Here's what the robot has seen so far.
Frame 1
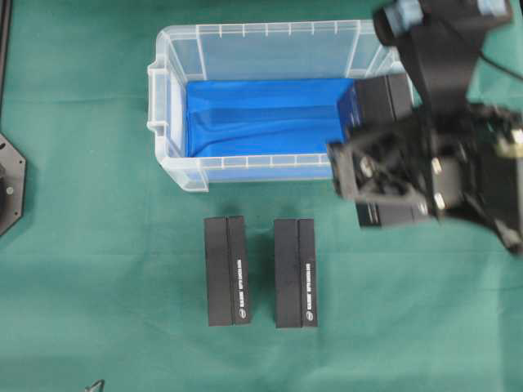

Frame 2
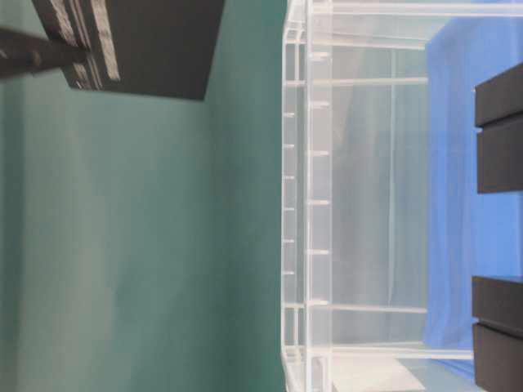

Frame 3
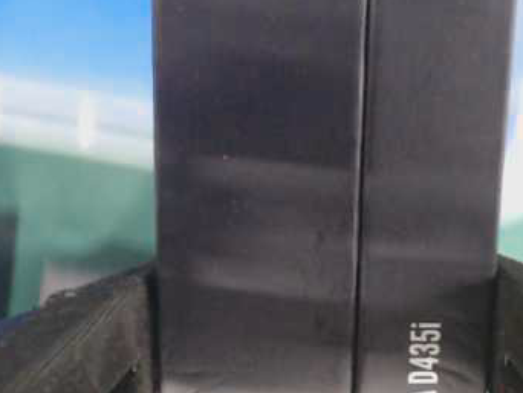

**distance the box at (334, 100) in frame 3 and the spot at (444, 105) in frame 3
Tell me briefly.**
That's roughly 0.014 m.

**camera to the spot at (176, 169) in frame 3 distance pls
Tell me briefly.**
The camera is 0.132 m from the spot at (176, 169) in frame 3.

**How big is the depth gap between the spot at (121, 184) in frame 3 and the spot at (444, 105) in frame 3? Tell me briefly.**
The spot at (121, 184) in frame 3 is 0.342 m farther back.

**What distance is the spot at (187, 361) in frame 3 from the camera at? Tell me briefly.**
The spot at (187, 361) in frame 3 sits about 0.139 m away.

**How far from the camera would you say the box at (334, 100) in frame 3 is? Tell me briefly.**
The depth is 0.130 m.

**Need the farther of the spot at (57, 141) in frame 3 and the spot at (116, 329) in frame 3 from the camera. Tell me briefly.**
Probably the spot at (57, 141) in frame 3.

